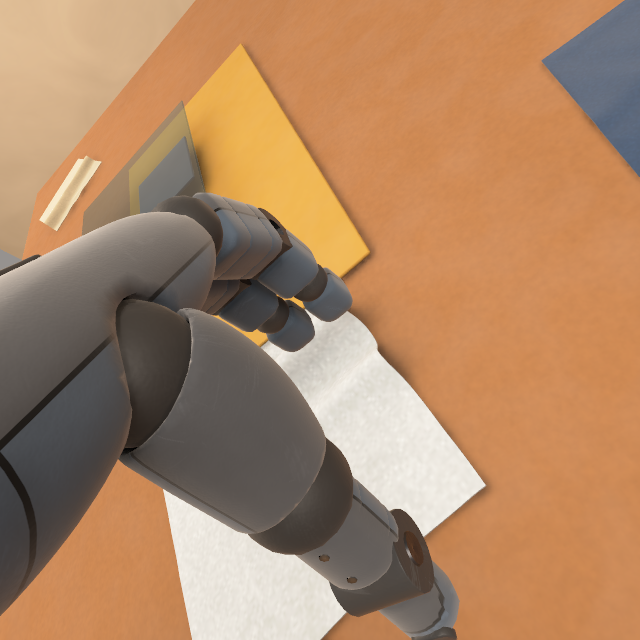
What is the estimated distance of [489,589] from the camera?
0.792 ft

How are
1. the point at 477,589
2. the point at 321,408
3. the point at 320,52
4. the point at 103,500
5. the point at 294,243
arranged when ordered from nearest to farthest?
the point at 294,243
the point at 477,589
the point at 321,408
the point at 103,500
the point at 320,52

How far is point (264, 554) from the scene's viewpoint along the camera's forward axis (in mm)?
335

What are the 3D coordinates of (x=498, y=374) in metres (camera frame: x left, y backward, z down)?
(-0.105, -0.286, 0.032)

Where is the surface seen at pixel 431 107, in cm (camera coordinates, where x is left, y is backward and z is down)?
(-9.8, -43.0, -18.7)

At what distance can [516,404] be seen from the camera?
0.272 m

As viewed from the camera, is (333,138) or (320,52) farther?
(320,52)

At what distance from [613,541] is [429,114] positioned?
1.151ft

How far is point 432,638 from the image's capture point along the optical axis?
0.107m

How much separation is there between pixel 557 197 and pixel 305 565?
0.285 m

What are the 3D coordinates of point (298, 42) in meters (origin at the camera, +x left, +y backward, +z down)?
(0.030, -0.671, -0.382)

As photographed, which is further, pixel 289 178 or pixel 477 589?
pixel 289 178

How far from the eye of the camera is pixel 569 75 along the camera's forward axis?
0.346 meters

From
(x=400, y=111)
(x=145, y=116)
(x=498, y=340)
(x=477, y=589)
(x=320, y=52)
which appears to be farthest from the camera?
(x=145, y=116)

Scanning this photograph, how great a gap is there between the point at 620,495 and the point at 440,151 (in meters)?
0.282

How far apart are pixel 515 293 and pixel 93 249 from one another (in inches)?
10.75

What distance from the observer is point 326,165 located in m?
0.496

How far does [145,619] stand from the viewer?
0.382m

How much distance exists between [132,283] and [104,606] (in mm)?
453

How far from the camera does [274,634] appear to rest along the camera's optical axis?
0.998 feet

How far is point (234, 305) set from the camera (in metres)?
0.163

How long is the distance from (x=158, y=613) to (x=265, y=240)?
0.361 m

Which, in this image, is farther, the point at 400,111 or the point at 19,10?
the point at 19,10
